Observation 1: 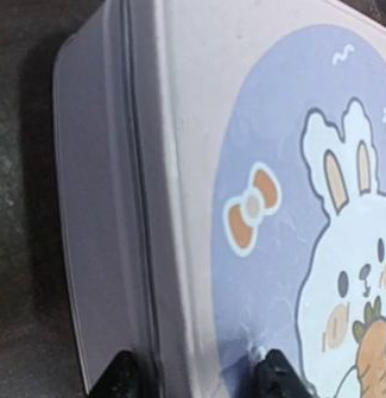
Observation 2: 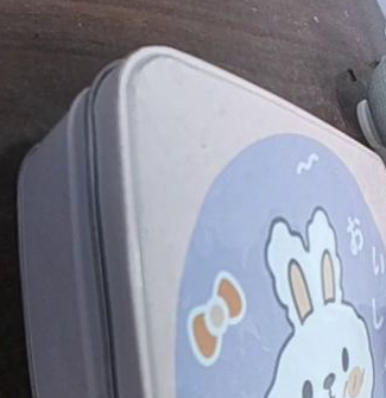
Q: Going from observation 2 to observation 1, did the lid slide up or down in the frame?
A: up
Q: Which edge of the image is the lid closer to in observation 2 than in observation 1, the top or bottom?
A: bottom
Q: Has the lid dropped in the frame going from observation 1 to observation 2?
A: yes
